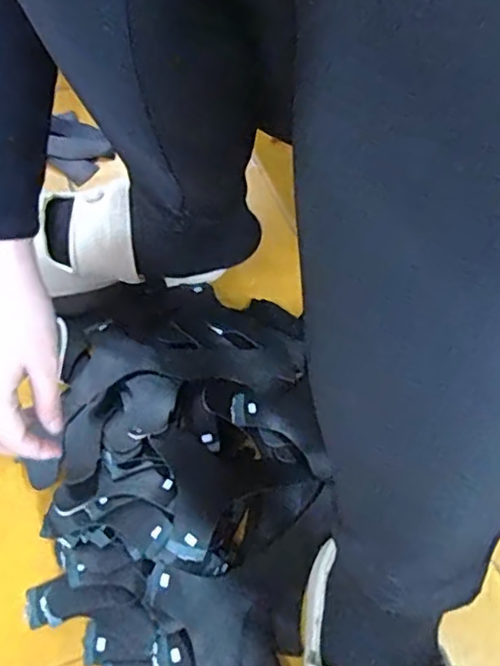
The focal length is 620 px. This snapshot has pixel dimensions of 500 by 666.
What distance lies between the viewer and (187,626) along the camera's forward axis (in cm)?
43.3

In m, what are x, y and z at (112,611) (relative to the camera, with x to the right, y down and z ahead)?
(-0.103, 0.202, 0.453)

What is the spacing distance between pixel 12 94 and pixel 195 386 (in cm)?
26.1

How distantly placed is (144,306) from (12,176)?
0.688 feet

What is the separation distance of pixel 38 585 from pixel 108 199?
1.042 feet

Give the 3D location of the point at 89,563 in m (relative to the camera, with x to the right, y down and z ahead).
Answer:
(-0.122, 0.169, 0.455)

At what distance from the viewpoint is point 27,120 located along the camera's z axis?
38.0 cm

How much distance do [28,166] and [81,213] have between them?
0.495 ft

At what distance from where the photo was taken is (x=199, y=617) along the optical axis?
17.14 inches

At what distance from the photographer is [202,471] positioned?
1.541 ft

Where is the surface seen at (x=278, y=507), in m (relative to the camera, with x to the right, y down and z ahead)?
(0.019, 0.137, 0.505)

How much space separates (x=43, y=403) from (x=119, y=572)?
144mm

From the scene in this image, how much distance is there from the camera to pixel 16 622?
1.471 feet

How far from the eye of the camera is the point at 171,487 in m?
0.457

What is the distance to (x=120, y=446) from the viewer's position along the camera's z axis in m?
0.477

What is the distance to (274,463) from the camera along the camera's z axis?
20.49 inches

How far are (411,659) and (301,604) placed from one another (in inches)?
4.83

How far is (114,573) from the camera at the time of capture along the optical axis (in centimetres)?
45.5
